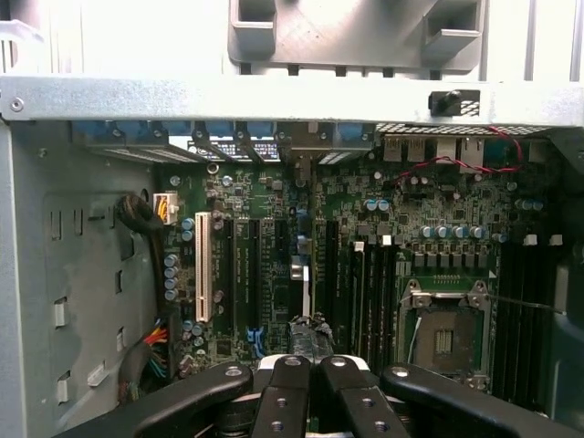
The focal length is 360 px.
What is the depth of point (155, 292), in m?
0.291
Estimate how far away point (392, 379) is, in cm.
9.7
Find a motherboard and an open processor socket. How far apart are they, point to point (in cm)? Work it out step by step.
Motherboard: at (438, 229), depth ~ 28.7 cm
Open processor socket: at (444, 338), depth ~ 29.6 cm
Gap in the image plane ~ 9.1 cm
Depth gap = 29.6 - 28.7 = 0.9 cm
Distance = sqrt(gap in the image plane**2 + depth gap**2) = sqrt(9.1**2 + 0.9**2) = 9.1 cm
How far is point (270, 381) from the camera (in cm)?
9.8
